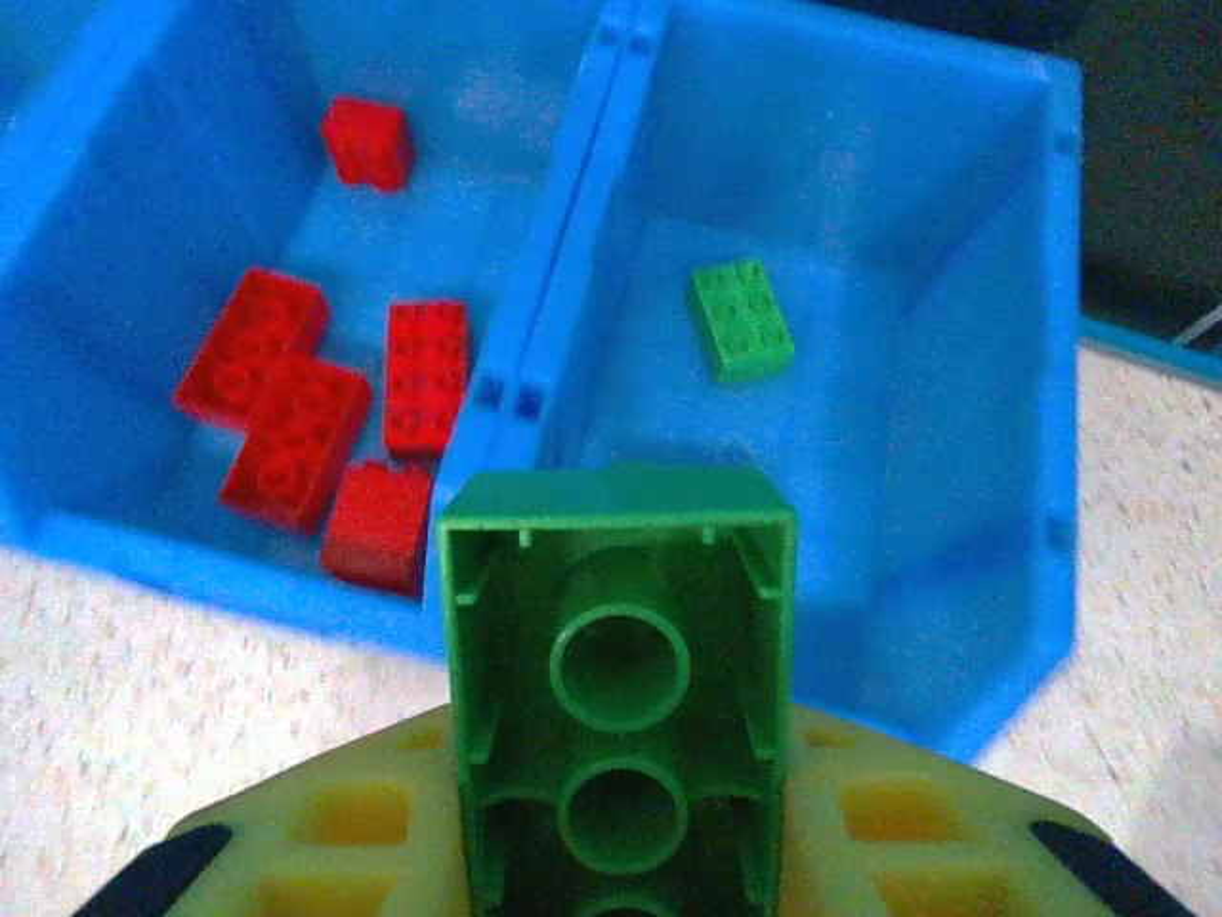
Question: With two side-by-side cameras at this spot, which would have the bigger pixel offset between views: the green lego at pixel 617,600 or the red lego at pixel 277,314?
Answer: The green lego

Question: Sweeping the green lego at pixel 617,600 farther from the red lego at pixel 277,314: fingers go on which side of the green lego at pixel 617,600, left or right, in the camera view?
Answer: Left

Question: If x increases rightward in the image, is the image x of the red lego at pixel 277,314 minus the image x of the green lego at pixel 617,600 positive or negative?
Answer: Negative

